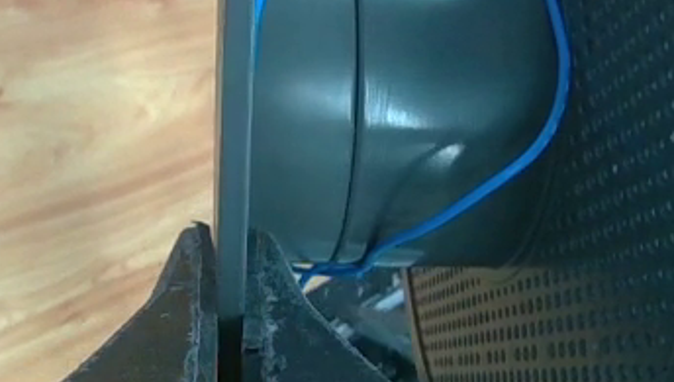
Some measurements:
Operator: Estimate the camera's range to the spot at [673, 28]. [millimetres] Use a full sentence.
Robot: The camera sees the spot at [673, 28] at a depth of 130 mm.
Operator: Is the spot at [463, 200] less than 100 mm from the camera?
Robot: No
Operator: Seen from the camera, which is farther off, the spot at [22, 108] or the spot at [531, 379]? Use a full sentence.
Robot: In this photo, of the spot at [22, 108] and the spot at [531, 379], the more distant one is the spot at [22, 108].
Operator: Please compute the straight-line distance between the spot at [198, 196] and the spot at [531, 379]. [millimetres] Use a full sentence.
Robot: The real-world distance between the spot at [198, 196] and the spot at [531, 379] is approximately 459 mm.
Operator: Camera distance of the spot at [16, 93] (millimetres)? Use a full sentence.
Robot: The spot at [16, 93] has a depth from the camera of 516 mm.
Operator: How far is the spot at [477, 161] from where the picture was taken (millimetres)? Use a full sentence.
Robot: The range from the camera to the spot at [477, 161] is 172 mm.
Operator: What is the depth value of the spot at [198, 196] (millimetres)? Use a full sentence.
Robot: The spot at [198, 196] has a depth from the camera of 609 mm.
